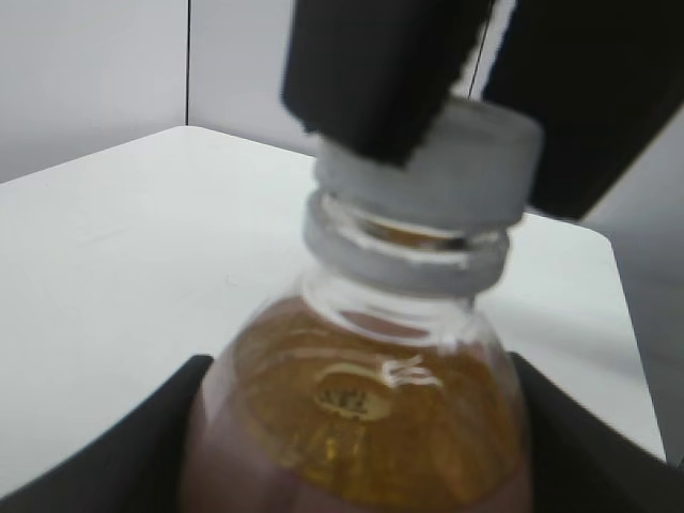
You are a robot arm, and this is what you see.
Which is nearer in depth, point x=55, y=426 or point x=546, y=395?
Point x=546, y=395.
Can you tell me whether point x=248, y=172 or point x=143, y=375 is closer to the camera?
Point x=143, y=375.
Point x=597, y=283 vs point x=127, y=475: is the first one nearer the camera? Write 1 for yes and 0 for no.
0
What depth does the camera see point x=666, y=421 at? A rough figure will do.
65 centimetres.
